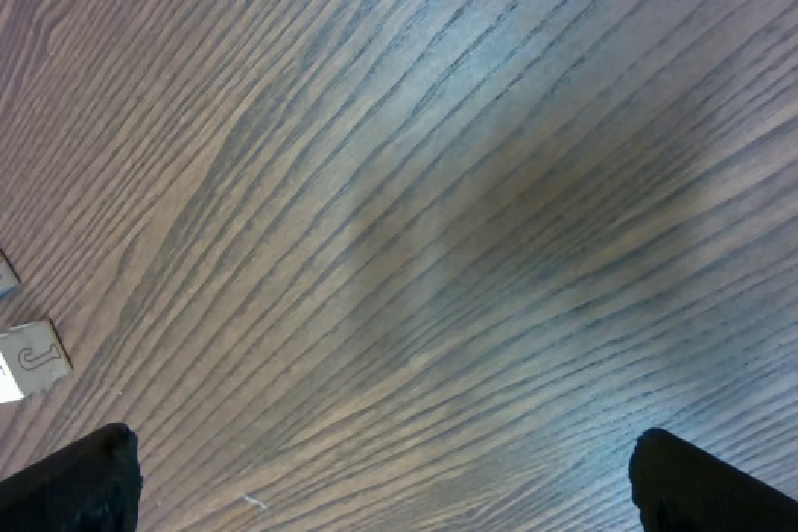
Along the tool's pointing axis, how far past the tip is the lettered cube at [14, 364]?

about 121 millimeters

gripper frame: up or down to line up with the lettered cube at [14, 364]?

down

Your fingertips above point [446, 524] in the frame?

yes

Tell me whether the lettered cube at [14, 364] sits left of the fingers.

yes

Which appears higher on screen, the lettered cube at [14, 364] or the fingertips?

the lettered cube at [14, 364]

